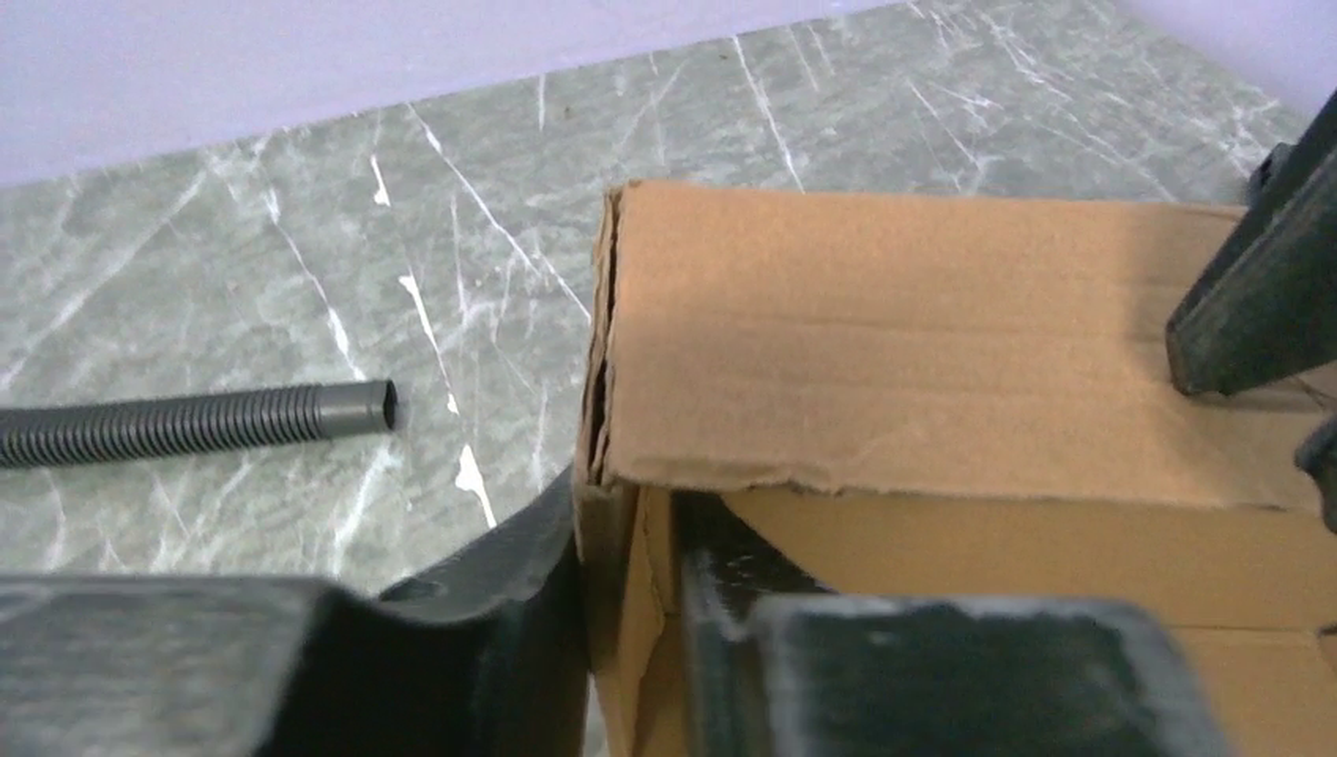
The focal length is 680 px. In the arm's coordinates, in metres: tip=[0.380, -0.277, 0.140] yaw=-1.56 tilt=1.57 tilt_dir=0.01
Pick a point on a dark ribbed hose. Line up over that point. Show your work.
Dark ribbed hose: pixel (141, 429)
Going straight down, the gripper lands at: (638, 462)
Offset right in the picture ≈ -0.201 m
Offset up in the picture ≈ 0.072 m
Picture right, in the arm's axes = (cos(yaw), sin(yaw)) = (cos(-1.56), sin(-1.56)) = (0.011, -1.000)
Picture up, in the arm's axes = (-sin(yaw), cos(yaw)) = (1.000, 0.011)
Move = offset right × picture right + offset up × picture up = -0.201 × (0.011, -1.000) + 0.072 × (1.000, 0.011) = (0.070, 0.202) m
New position = tip + move = (0.380, -0.277) + (0.070, 0.202) = (0.450, -0.075) m
Distance to move = √(0.070² + 0.202²) = 0.214 m
Lined up to begin with (within 0.02 m)? 0.214 ≥ 0.02, so no
